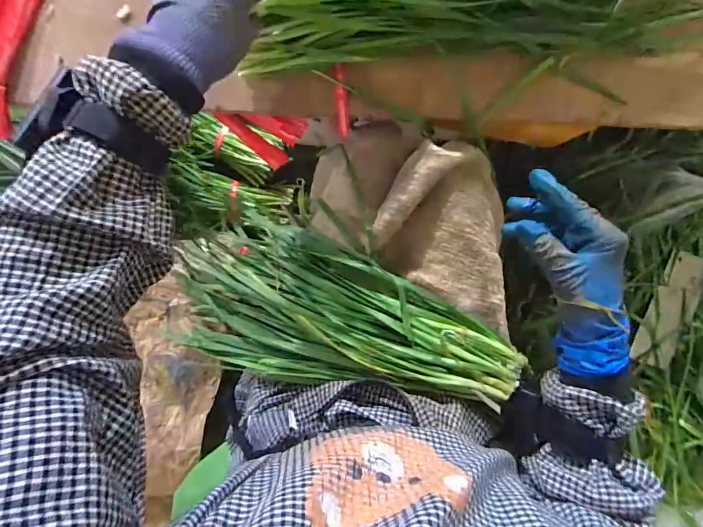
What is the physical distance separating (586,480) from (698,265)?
0.422 meters

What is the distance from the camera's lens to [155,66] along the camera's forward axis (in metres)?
0.278

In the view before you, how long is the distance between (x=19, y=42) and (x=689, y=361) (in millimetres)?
973

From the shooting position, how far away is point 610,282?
32.4cm

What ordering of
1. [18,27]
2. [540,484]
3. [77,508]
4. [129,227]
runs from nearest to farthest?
[77,508] < [129,227] < [540,484] < [18,27]

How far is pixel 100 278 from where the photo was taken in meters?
0.255

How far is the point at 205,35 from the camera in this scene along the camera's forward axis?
29.5cm

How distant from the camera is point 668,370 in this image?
584 millimetres

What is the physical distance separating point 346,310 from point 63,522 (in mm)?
292

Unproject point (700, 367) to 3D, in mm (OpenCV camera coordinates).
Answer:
(524, 156, 577)

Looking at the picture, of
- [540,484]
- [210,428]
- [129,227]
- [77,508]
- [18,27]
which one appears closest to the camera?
[77,508]

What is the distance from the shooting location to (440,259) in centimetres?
42.2

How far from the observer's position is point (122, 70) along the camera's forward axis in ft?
0.847

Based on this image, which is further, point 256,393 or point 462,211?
point 256,393

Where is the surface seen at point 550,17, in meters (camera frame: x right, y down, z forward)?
(0.193, -0.238, 0.371)

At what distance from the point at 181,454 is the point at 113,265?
0.468 m

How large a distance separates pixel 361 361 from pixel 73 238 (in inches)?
11.13

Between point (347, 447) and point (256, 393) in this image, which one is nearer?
point (347, 447)

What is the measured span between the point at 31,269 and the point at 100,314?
0.165 feet

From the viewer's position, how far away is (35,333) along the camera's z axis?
220 mm

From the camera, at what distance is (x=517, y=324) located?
0.628 metres

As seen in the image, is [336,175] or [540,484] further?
[336,175]

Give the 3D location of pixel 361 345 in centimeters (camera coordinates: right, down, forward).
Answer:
(1.1, 9.0, 42.4)
